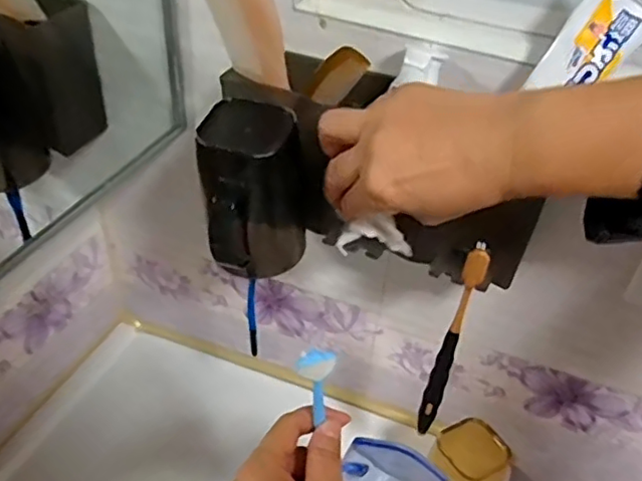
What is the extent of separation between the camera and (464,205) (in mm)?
347

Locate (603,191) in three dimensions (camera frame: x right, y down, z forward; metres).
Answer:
(0.142, -0.023, 0.312)

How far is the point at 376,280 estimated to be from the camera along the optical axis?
1.835ft

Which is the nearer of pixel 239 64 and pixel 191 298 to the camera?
pixel 239 64

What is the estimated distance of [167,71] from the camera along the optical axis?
529 millimetres

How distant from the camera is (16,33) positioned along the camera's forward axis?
1.616ft

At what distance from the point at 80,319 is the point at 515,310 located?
460mm

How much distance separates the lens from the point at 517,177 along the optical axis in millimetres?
327

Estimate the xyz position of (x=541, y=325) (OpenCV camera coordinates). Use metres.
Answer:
(0.192, 0.076, 0.521)

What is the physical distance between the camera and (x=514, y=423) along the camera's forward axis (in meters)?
0.588

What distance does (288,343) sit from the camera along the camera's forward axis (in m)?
0.651

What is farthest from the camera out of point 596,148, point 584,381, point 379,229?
point 584,381

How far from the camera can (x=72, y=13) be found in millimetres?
514

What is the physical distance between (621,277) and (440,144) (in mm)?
226

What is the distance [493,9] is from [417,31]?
0.173 feet

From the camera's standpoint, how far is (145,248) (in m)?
0.656

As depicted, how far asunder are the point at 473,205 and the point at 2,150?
14.80 inches

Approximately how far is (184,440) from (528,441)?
354mm

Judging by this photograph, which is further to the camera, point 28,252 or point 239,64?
point 28,252

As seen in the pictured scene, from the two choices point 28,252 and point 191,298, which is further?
point 191,298

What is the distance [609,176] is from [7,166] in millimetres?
447

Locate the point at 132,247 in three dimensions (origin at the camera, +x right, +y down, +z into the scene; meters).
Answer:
(-0.197, 0.012, 0.660)

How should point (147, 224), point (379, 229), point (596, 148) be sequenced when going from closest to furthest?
point (596, 148)
point (379, 229)
point (147, 224)
